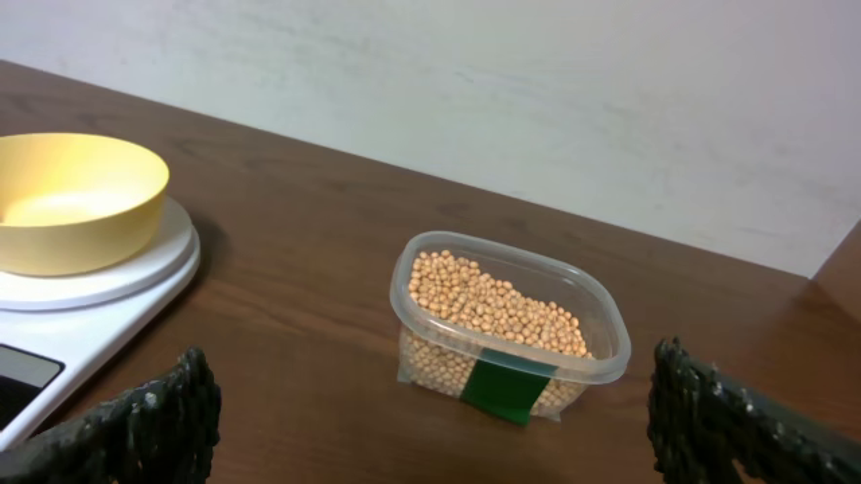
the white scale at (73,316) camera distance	258 millimeters
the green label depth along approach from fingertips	142 millimeters
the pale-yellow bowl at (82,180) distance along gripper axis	226 millimeters
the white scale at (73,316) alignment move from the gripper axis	left 212 millimeters, then down 78 millimeters
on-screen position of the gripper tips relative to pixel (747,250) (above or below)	below
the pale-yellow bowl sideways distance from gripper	left 248 millimeters
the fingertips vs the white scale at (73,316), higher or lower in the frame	lower
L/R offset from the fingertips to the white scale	left 212 millimeters
